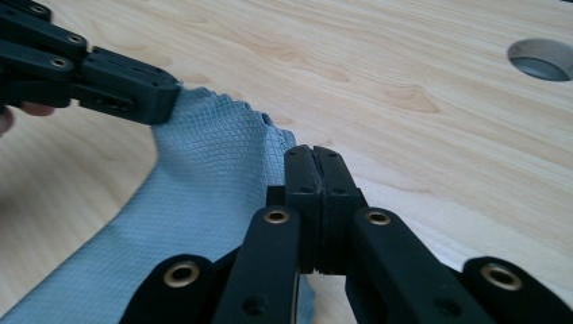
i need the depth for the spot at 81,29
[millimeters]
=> 313
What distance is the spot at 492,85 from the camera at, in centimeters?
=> 21
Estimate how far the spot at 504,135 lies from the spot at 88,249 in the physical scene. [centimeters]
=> 26
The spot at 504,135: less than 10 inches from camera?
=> Yes
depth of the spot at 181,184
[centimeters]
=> 18
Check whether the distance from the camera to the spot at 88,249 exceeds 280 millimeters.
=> No
